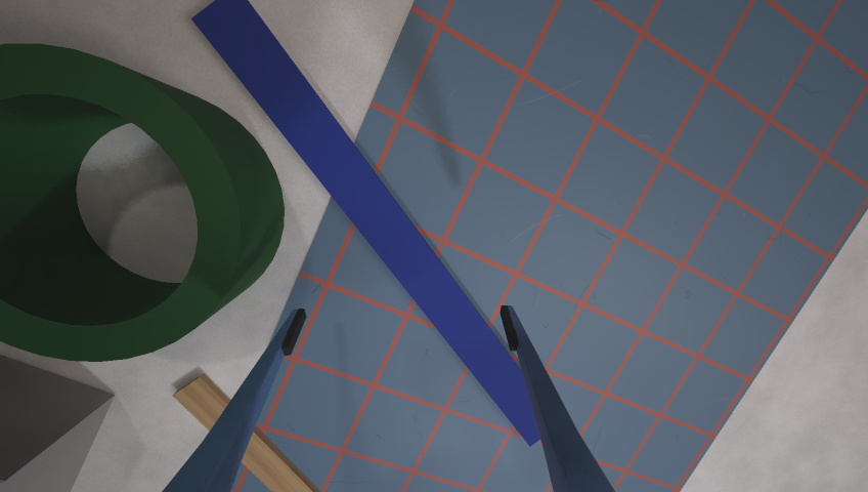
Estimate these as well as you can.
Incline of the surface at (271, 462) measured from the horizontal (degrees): 0°
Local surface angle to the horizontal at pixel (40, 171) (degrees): 90°
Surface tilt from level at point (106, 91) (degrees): 0°
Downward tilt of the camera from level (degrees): 76°
